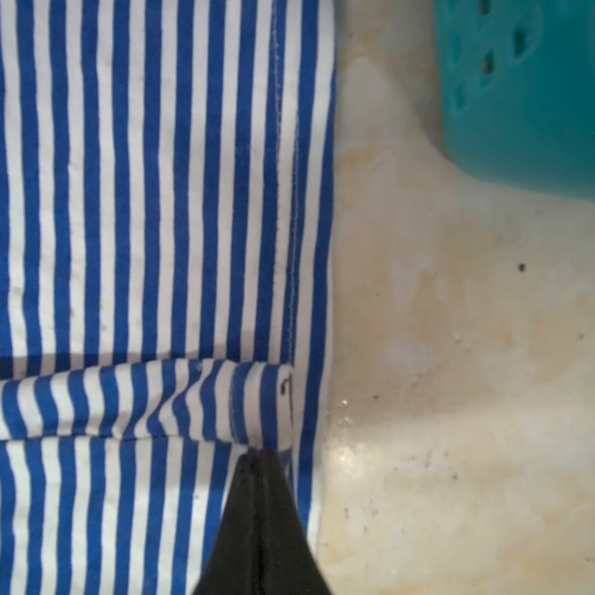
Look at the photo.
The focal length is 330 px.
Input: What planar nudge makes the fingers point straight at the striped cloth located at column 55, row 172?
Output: left 6.1 cm / up 7.4 cm
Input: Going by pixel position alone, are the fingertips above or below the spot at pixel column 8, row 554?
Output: above
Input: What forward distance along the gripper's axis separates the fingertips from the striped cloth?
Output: 4.3 cm
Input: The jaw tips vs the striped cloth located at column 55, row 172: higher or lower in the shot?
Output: lower
